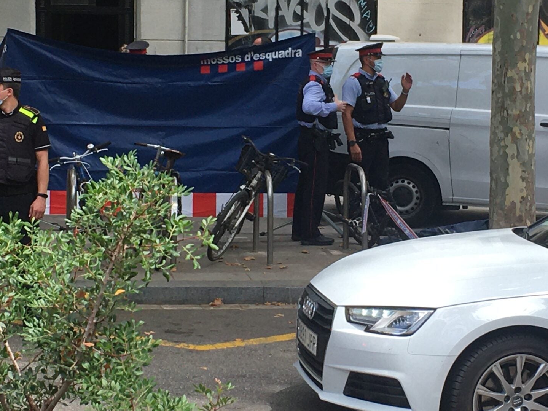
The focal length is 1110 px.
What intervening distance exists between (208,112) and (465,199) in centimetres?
319

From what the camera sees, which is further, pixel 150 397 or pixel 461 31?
pixel 461 31

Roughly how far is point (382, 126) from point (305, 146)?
2.89ft

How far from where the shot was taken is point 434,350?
17.7ft

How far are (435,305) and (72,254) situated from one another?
9.78 feet

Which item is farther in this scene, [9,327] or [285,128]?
[285,128]

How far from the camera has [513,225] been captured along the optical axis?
981 centimetres

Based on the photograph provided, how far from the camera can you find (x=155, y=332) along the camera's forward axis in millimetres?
8161

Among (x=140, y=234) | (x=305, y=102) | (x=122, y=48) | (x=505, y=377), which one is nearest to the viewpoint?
(x=140, y=234)

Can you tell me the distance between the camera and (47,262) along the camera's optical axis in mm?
2740

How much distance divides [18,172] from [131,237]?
17.8 ft

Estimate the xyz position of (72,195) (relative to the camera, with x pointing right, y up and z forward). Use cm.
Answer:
(-179, 9, 992)

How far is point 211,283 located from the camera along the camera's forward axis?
369 inches

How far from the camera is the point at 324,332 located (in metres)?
5.77

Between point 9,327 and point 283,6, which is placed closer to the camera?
point 9,327

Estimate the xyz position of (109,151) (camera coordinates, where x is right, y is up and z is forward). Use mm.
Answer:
(-1616, 528, 10913)

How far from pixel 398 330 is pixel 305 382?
1.31 metres

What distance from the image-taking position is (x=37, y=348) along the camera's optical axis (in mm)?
2818

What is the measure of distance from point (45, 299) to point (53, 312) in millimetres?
53

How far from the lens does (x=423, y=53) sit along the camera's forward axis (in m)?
12.2

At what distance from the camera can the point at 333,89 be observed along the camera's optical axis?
12272 mm

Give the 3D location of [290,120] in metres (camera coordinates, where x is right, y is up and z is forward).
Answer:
(0.17, 0.86, 11.13)

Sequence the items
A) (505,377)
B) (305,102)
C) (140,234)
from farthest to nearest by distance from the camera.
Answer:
(305,102) → (505,377) → (140,234)
